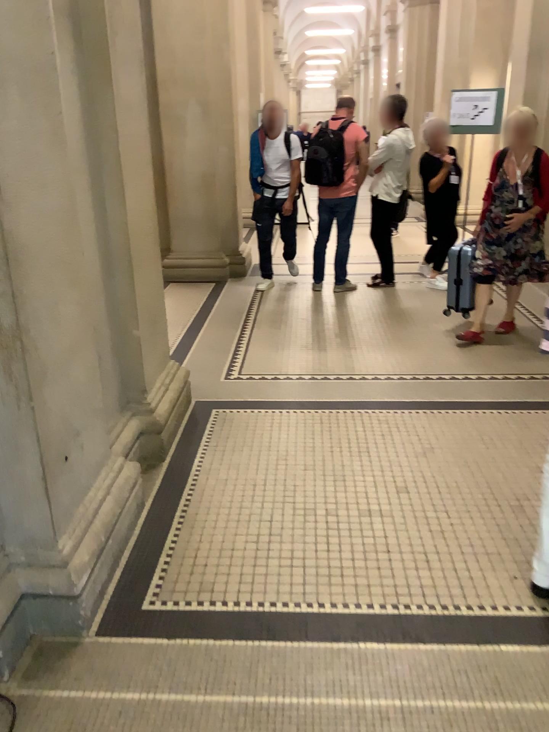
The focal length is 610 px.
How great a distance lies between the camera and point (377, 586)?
2.08 metres

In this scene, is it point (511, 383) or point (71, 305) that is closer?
point (71, 305)

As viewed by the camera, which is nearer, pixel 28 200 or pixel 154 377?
pixel 28 200

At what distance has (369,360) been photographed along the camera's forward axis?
13.5ft

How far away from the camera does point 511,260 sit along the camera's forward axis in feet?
14.2

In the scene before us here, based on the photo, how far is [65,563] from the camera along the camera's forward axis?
1.87m

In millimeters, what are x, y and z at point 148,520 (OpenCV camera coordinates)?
(-516, 636, 2469)

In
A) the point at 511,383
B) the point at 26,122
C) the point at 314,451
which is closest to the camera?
the point at 26,122

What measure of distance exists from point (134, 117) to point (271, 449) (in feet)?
5.43

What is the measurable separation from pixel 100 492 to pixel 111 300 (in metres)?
0.89

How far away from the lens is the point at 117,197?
2.59 metres

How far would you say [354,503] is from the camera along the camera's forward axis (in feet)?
8.38

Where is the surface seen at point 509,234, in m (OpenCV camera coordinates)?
(1.64, -0.91, 4.26)

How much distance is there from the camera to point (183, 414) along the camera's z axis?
11.0ft

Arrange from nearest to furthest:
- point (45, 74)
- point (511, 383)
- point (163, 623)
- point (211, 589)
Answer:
1. point (45, 74)
2. point (163, 623)
3. point (211, 589)
4. point (511, 383)

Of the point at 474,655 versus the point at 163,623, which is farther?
the point at 163,623

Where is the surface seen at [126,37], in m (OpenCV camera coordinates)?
(-0.62, -1.36, 2.53)

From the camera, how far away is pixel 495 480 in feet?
8.84

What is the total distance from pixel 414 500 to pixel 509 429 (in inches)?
36.0

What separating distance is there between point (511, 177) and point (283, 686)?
3.59 m

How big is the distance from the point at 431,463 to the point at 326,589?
1.00 m

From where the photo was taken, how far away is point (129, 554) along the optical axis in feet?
7.41

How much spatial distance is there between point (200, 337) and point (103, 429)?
7.38 ft
